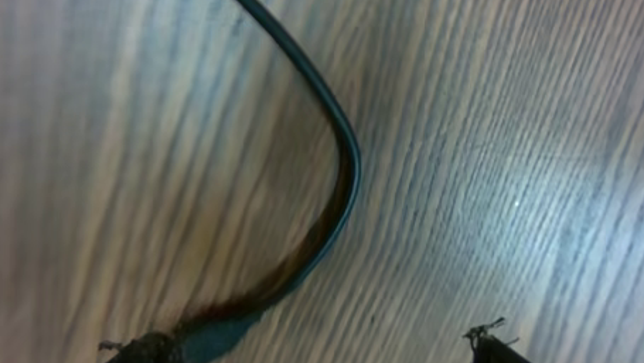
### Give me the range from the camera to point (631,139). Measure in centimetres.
Approx. 16 cm.

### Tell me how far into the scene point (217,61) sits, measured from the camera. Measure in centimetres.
Approx. 15 cm.

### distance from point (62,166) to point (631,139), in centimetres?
Approx. 20 cm.

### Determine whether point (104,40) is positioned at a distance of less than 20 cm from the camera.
Yep.

